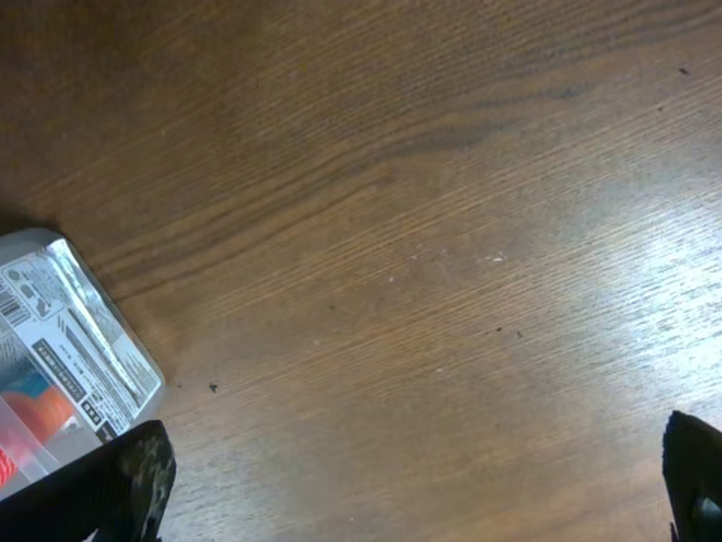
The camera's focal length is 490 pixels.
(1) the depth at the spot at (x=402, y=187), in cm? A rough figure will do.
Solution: approx. 24 cm
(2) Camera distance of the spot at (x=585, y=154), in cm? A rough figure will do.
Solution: approx. 22 cm
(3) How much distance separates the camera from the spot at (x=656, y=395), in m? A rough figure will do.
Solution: approx. 0.27 m
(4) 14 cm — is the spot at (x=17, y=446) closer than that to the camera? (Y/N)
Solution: N
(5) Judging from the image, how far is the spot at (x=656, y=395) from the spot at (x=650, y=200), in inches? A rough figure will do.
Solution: approx. 5 in
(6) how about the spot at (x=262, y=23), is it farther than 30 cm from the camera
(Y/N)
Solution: N
